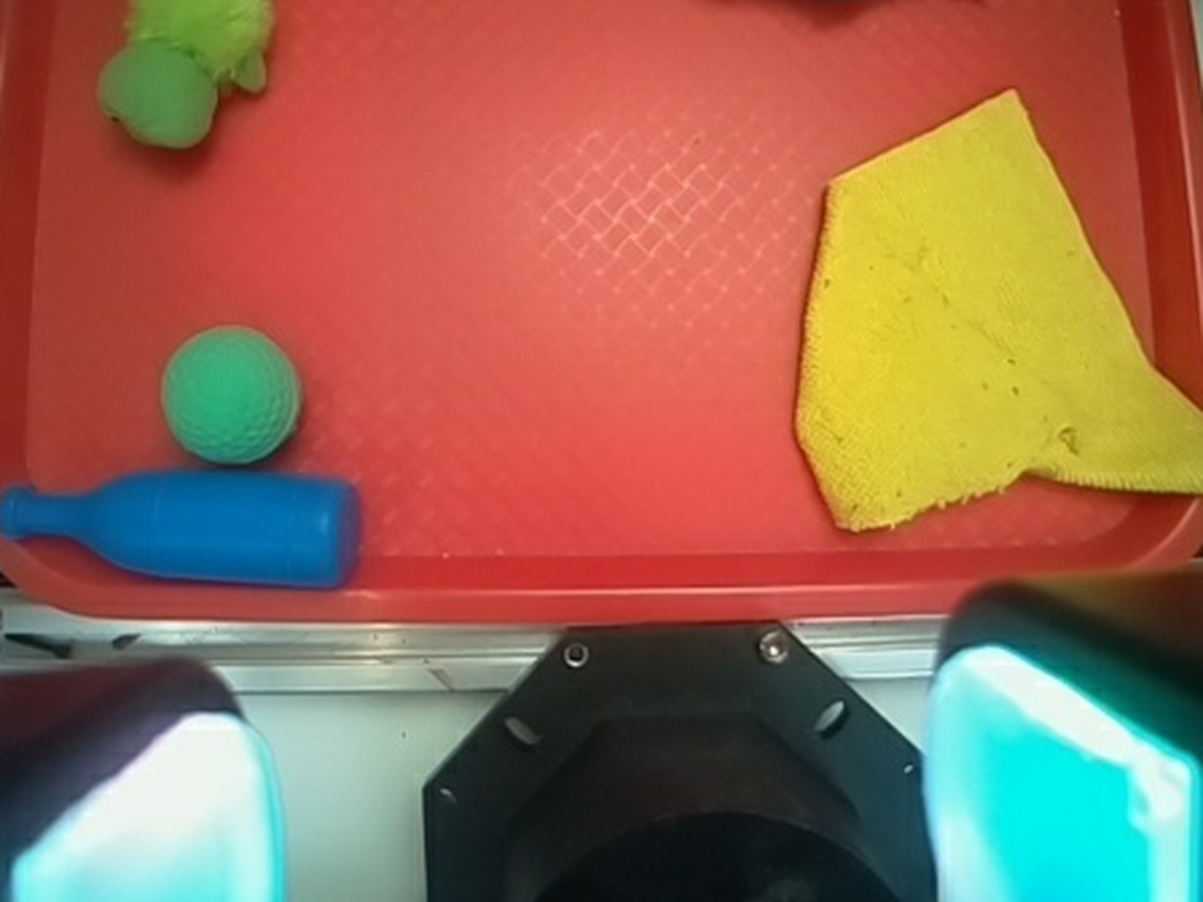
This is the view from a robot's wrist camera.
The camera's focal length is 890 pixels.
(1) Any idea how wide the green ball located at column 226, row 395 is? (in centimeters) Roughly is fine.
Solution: Approximately 4cm.
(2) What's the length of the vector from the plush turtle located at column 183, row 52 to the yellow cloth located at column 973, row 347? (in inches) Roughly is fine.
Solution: 10in
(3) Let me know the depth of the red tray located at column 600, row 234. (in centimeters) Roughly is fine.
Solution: That's 29cm.
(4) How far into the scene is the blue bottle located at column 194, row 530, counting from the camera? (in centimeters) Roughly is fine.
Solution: That's 25cm.
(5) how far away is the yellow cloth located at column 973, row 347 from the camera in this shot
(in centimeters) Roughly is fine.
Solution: Somewhere near 28cm.
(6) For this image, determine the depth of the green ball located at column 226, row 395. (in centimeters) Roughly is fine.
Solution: I'd say 25cm.
